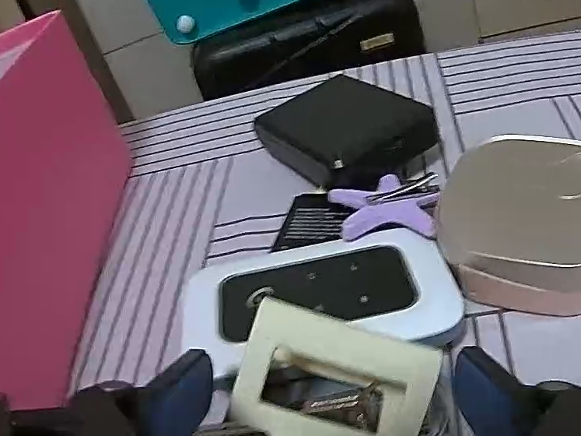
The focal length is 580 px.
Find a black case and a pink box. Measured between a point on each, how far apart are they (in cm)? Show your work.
Black case: at (362, 22), depth ≈ 82.3 cm
Pink box: at (3, 145), depth ≈ 21.5 cm
Difference in the image plane ≈ 32.7 cm
Depth difference = 82.3 − 21.5 = 60.8 cm
Distance = √(difference in the image plane² + depth difference²) = √(32.7² + 60.8²) = 69.0 cm
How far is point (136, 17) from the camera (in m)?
0.993
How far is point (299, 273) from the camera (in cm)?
22.1
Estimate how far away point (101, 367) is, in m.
0.235
